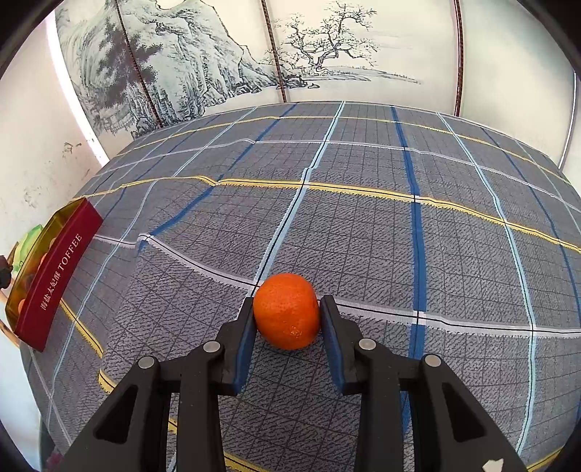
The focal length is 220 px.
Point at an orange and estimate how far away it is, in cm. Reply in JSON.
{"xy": [285, 305], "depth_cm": 9.9}
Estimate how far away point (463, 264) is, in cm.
12.4
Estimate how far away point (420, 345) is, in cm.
10.0
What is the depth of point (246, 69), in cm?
48.8
